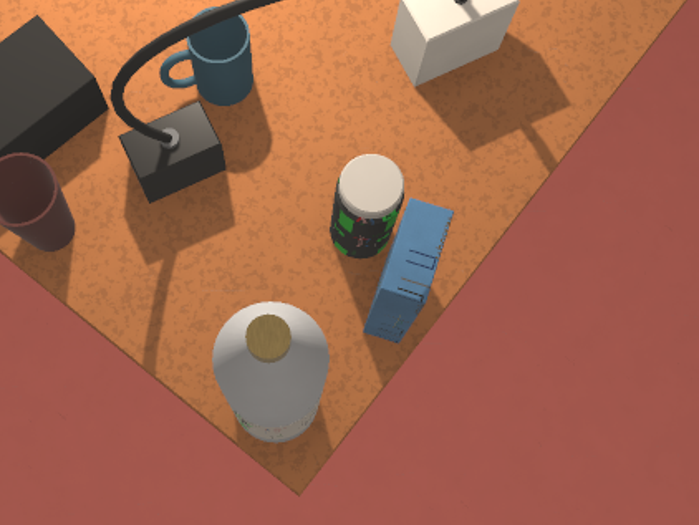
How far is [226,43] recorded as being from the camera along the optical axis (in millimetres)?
910

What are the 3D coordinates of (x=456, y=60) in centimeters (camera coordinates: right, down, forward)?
(11.6, -22.2, 92.7)

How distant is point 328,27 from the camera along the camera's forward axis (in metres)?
0.954

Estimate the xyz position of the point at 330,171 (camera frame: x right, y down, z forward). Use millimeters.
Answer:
(-22, -99, 901)

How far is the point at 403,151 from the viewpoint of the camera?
0.914 meters

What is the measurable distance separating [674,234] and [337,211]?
1336 millimetres

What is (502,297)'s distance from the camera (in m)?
1.824

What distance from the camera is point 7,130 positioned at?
2.672ft

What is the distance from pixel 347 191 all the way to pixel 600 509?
1231 millimetres

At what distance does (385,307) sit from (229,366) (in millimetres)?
204

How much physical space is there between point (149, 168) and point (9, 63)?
19.0 centimetres

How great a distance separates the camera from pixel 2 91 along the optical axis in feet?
2.711

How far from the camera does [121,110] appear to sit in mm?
698

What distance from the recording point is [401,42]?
3.003ft
